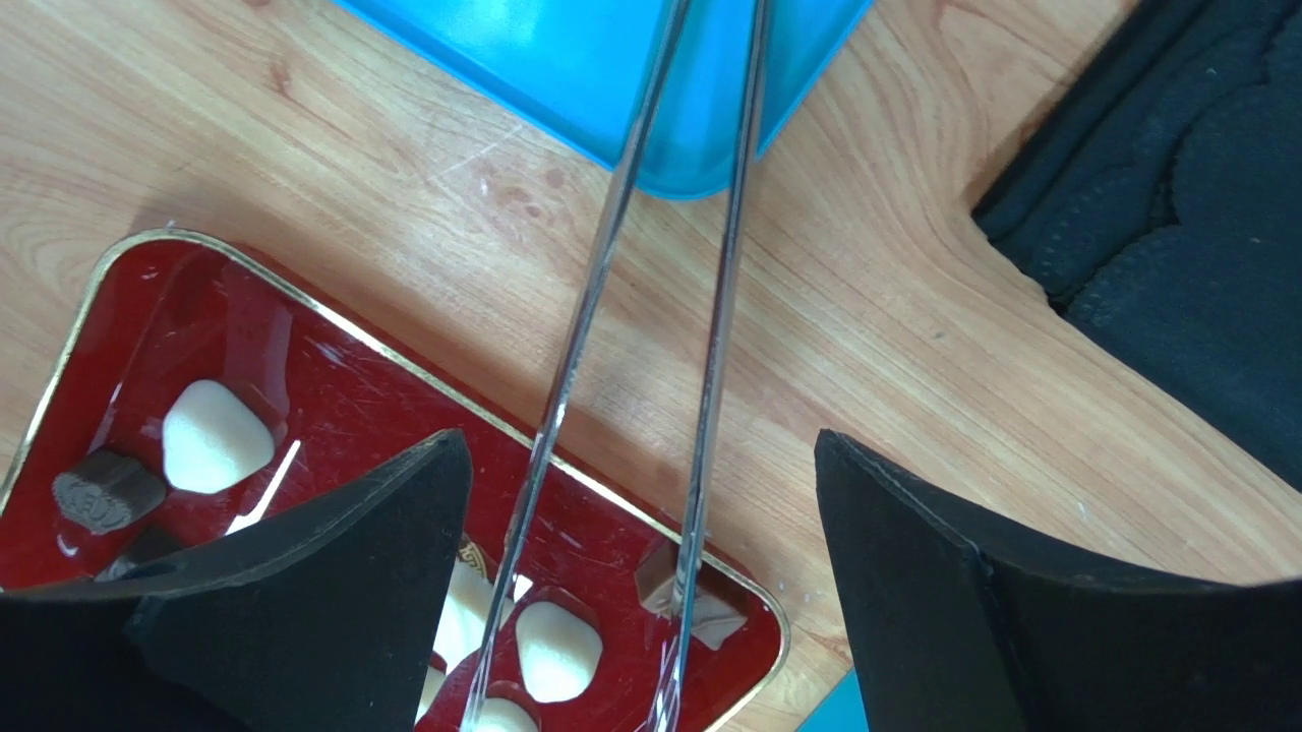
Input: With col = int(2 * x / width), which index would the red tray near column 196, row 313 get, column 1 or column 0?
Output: Column 0
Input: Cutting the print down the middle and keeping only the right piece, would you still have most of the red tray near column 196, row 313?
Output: No
